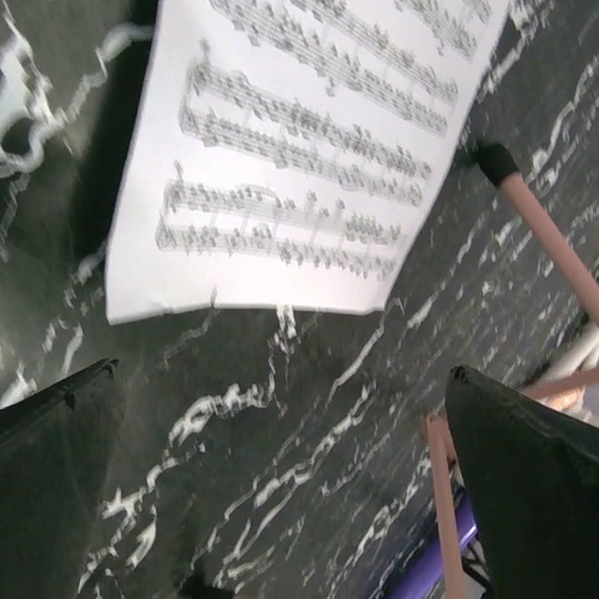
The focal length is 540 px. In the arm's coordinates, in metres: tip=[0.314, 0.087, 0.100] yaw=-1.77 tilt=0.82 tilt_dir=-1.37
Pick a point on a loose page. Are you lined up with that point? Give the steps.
Loose page: pixel (272, 237)
Where the gripper would land if lowered straight down: (133, 268)
Offset right in the picture ≈ 0.070 m
Offset up in the picture ≈ -0.012 m (as if seen from straight overhead; perspective puts the point's pixel above the landing spot)
Picture right, in the arm's axes = (cos(yaw), sin(yaw)) = (cos(-1.77), sin(-1.77)) = (-0.198, -0.980)
Picture up, in the arm's axes = (-sin(yaw), cos(yaw)) = (0.980, -0.198)
Move = offset right * picture right + offset up * picture up = 0.070 * (-0.198, -0.980) + (-0.012) * (0.980, -0.198) = (-0.026, -0.066) m
New position = tip + move = (0.314, 0.087) + (-0.026, -0.066) = (0.288, 0.021) m
Length of the move = sqrt((-0.026)^2 + (-0.066)^2) = 0.071 m
Lined up (within 0.02 m)? 0.071 >= 0.02, so no
